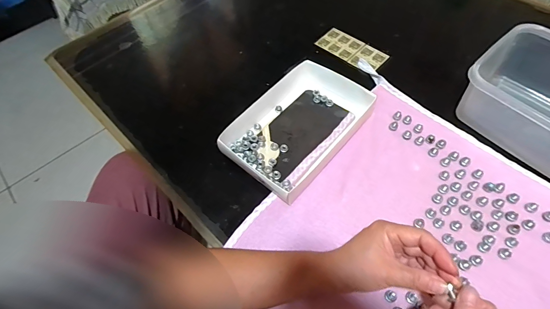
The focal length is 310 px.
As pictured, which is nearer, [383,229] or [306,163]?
[383,229]

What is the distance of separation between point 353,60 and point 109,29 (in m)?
0.47

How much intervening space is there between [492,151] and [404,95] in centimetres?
14.8

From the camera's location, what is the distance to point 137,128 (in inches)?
19.47

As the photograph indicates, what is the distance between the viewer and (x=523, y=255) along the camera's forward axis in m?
0.37

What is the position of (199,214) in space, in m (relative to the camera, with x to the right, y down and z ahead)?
(-0.102, 0.081, 0.422)

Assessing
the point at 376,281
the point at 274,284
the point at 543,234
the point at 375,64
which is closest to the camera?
the point at 376,281

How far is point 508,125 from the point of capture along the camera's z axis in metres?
0.46

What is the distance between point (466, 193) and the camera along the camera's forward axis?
41.2 centimetres

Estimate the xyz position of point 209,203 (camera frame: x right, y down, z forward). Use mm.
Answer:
(-90, 67, 432)

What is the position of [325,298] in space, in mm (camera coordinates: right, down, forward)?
(56, 159, 346)

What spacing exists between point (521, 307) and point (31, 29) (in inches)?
58.59

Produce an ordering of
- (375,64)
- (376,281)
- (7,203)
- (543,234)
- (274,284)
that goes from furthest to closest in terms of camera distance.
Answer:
(7,203), (375,64), (543,234), (274,284), (376,281)

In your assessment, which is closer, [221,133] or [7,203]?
[221,133]

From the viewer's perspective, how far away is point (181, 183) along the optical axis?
0.45 m

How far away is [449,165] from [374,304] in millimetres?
221

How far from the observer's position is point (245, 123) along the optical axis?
47.9cm

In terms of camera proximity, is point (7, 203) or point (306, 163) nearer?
point (306, 163)

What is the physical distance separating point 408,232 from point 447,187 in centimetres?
15.7

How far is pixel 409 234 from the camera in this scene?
0.30 metres

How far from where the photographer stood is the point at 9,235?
95.9cm

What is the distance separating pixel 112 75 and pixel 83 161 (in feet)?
1.89

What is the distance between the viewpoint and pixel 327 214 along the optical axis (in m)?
0.41
